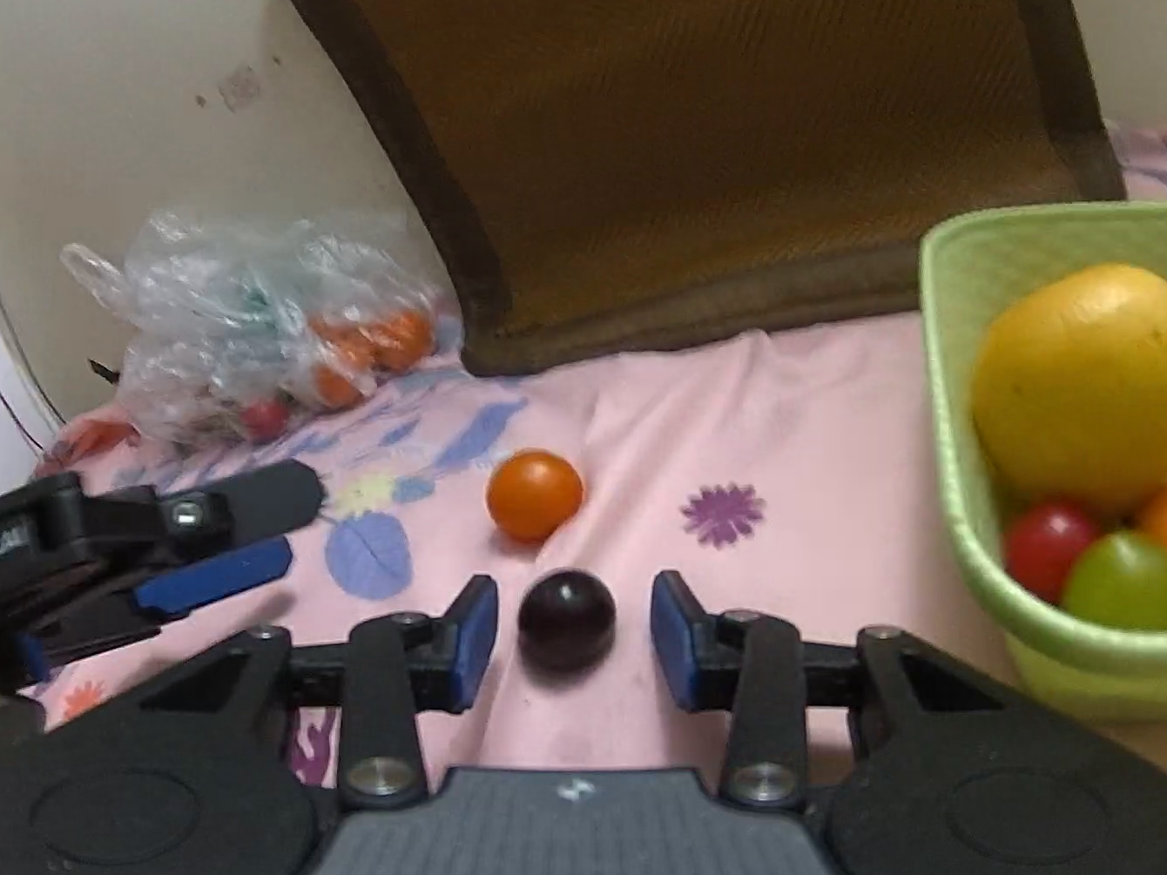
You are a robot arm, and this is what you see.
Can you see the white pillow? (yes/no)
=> No.
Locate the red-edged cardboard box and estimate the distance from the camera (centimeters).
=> No red-edged cardboard box visible.
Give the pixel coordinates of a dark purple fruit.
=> (x=567, y=621)
